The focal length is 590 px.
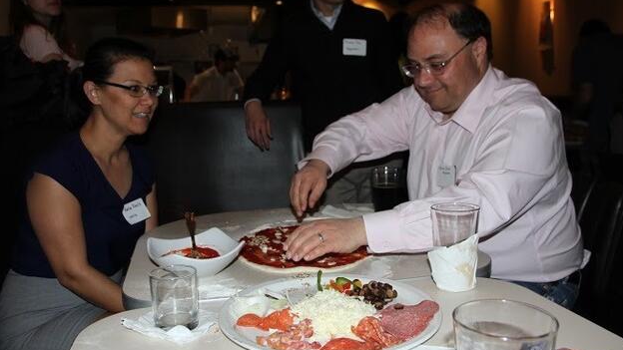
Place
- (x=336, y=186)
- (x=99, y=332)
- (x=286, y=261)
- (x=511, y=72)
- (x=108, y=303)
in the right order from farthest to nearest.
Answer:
(x=511, y=72) → (x=336, y=186) → (x=108, y=303) → (x=286, y=261) → (x=99, y=332)

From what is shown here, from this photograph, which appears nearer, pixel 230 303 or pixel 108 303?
pixel 230 303

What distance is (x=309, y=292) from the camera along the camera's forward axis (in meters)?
1.29

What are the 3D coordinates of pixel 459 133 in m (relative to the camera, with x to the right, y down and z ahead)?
(0.51, -0.15, 2.05)

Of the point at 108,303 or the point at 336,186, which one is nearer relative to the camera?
the point at 108,303

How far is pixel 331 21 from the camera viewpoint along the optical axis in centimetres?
320

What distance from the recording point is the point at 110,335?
114cm

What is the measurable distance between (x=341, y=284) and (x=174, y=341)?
386 mm

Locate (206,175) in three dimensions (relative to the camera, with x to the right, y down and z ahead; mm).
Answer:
(-574, 0, 3193)

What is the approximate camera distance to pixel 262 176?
3.23 meters

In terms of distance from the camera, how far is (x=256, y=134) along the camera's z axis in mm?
3124

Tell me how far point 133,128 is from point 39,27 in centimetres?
139

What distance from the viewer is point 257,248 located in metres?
1.76

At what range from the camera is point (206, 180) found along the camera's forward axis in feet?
10.5

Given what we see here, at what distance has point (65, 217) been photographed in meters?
1.90

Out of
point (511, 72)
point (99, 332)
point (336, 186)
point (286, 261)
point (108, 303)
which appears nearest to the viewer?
point (99, 332)

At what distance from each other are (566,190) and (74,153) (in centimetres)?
165

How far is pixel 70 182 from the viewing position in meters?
1.94

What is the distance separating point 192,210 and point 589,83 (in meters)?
3.94

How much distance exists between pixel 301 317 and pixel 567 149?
4.13 meters

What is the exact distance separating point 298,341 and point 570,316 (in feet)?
1.82

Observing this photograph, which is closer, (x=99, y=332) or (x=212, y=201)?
(x=99, y=332)

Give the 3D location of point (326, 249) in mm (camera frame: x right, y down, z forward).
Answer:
(40, 193, 1514)
